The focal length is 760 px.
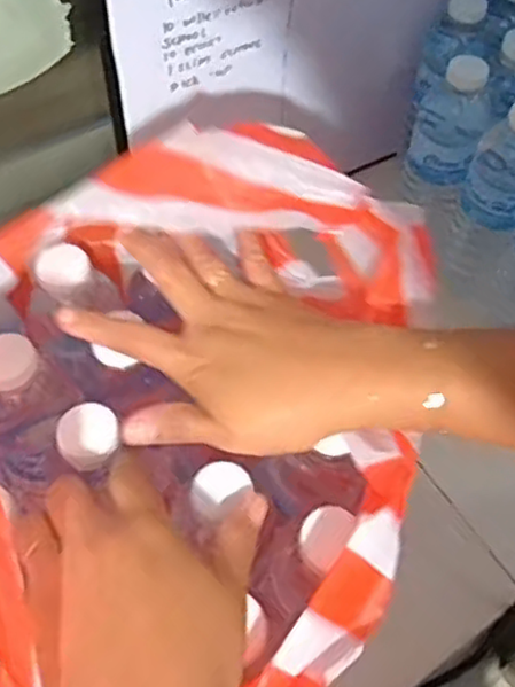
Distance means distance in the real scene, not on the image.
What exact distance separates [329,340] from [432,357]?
0.164ft

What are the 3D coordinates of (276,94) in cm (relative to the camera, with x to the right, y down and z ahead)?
(1.7, -21.2, 62.8)

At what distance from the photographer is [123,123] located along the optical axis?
1.872ft

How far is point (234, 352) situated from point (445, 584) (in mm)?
289

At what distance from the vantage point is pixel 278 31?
0.58 meters

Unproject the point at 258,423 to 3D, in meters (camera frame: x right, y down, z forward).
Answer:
(0.001, 0.038, 0.384)

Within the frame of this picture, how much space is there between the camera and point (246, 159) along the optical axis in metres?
0.40

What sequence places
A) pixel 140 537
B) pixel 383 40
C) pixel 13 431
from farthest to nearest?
pixel 383 40
pixel 13 431
pixel 140 537

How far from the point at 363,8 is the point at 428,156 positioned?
138mm

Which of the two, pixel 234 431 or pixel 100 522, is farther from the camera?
pixel 234 431

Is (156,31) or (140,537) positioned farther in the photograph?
(156,31)

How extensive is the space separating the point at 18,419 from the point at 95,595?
175 millimetres

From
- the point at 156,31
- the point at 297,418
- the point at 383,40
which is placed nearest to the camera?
the point at 297,418

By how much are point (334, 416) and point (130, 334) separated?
0.12 metres

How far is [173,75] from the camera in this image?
0.56m

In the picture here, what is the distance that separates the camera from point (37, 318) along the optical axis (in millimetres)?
491

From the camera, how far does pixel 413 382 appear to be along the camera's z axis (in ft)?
1.19

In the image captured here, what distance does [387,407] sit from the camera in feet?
1.21

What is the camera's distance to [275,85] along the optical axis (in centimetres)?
62.0

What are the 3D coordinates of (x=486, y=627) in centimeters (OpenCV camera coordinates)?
(16.0, 19.5, 55.7)

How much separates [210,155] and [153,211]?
1.80 inches

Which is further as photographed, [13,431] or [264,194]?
[13,431]

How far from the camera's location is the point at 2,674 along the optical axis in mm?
273
